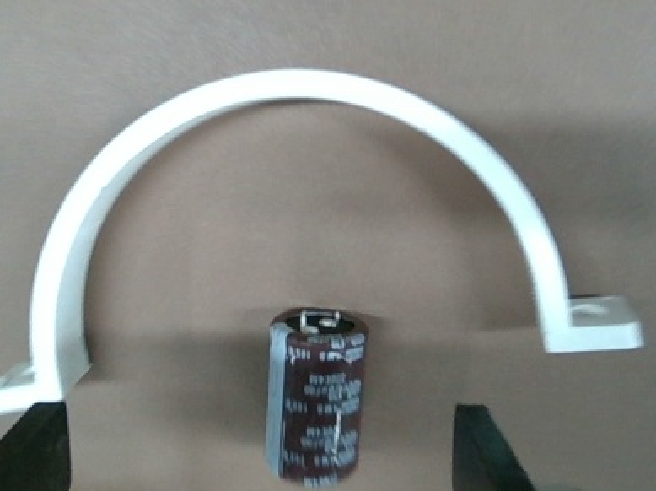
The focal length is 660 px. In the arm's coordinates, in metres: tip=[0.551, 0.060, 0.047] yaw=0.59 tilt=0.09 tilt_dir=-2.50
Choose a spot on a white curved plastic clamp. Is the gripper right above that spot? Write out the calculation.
White curved plastic clamp: at (297, 85)
Going straight down, the gripper lands at: (276, 392)
Gap right in the image ≈ 0.007 m
Gap up in the image ≈ 0.090 m
Image right, in the arm's axes = (cos(yaw), sin(yaw)) = (cos(0.59), sin(0.59)) = (0.831, 0.556)
Image up, in the arm's axes = (-sin(yaw), cos(yaw)) = (-0.556, 0.831)
Move = gap right × image right + gap up × image up = 0.007 × (0.831, 0.556) + 0.090 × (-0.556, 0.831) = (-0.044, 0.079) m
Goal = tip + move = (0.551, 0.060) + (-0.044, 0.079) = (0.507, 0.139) m
Distance to move = √((-0.044)² + 0.079²) = 0.090 m
Lined up (within 0.02 m)? 0.090 ≥ 0.02, so no
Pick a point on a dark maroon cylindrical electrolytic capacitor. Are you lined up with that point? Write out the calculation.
Dark maroon cylindrical electrolytic capacitor: at (319, 395)
Going straight down, the gripper lands at: (276, 392)
Gap right in the image ≈ 0.012 m
Gap up in the image ≈ 0.000 m
Image right, in the arm's axes = (cos(yaw), sin(yaw)) = (cos(0.59), sin(0.59)) = (0.831, 0.556)
Image up, in the arm's axes = (-sin(yaw), cos(yaw)) = (-0.556, 0.831)
Move = gap right × image right + gap up × image up = 0.012 × (0.831, 0.556) + 0.000 × (-0.556, 0.831) = (0.010, 0.007) m
Goal = tip + move = (0.551, 0.060) + (0.010, 0.007) = (0.561, 0.067) m
Distance to move = √(0.010² + 0.007²) = 0.012 m
Lined up (within 0.02 m)? 0.012 < 0.02, so yes
